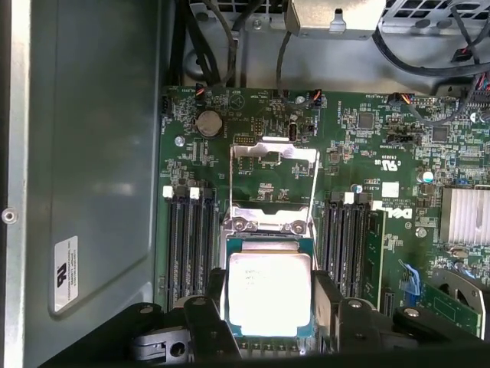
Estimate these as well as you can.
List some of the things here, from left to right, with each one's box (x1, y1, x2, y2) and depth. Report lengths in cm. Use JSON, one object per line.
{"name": "green motherboard", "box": [156, 87, 490, 320], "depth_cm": 23.6}
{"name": "black memory slot", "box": [167, 187, 187, 310], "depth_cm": 24.0}
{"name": "black cable", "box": [168, 0, 186, 85], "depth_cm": 25.5}
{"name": "black cable", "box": [180, 0, 220, 86], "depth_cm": 25.3}
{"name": "black memory slot", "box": [191, 203, 204, 295], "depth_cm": 24.0}
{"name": "black memory slot", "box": [201, 189, 215, 292], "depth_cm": 22.6}
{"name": "black cable", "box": [202, 0, 237, 86], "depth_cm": 25.4}
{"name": "metal CPU socket bracket", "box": [220, 137, 320, 266], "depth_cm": 23.5}
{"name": "black cable", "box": [276, 31, 314, 108], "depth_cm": 18.4}
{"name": "black memory slot", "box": [322, 202, 335, 271], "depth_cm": 23.7}
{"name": "black memory slot", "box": [332, 203, 345, 288], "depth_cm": 23.7}
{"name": "black memory slot", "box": [340, 205, 355, 297], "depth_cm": 23.4}
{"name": "black memory slot", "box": [351, 204, 369, 297], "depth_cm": 22.7}
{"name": "black cable", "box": [372, 28, 490, 78], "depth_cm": 22.9}
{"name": "black cable", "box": [407, 74, 482, 127], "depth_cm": 22.9}
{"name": "silver heatsink", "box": [439, 188, 490, 245], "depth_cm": 22.8}
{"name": "black cable", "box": [451, 6, 480, 64], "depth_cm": 22.1}

